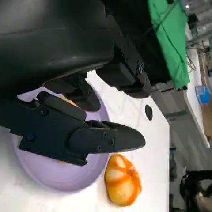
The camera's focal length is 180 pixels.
**I'd like the distance from the camera to the plate near (x=58, y=177).**
26.5 centimetres.

**I want the one farther from the camera, the spot at (x=143, y=29) or the spot at (x=174, y=186).**
The spot at (x=174, y=186).

**With the spot at (x=190, y=103) as zero, what's the depth of the spot at (x=211, y=116)?**
20.9 centimetres.

**Need depth of the spot at (x=99, y=87) from the camera.**
41.9 centimetres.

**Give the depth of the spot at (x=18, y=197) relative to the camera.**
22.7 centimetres.

**i need the depth for the spot at (x=167, y=205)**
57.5 centimetres.

**Find the real distance, not the image one, between the plate near (x=58, y=177) and the spot at (x=18, y=197).**
5.6 centimetres.

